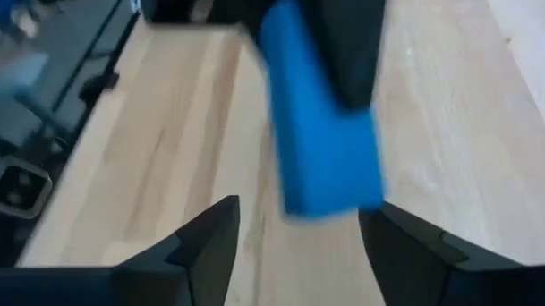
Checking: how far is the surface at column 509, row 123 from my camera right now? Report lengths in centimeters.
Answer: Around 19.4 cm
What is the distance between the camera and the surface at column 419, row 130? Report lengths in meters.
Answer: Around 0.212 m
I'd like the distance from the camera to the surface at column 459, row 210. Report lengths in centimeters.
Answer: Around 17.7 cm
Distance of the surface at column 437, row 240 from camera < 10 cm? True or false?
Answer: True
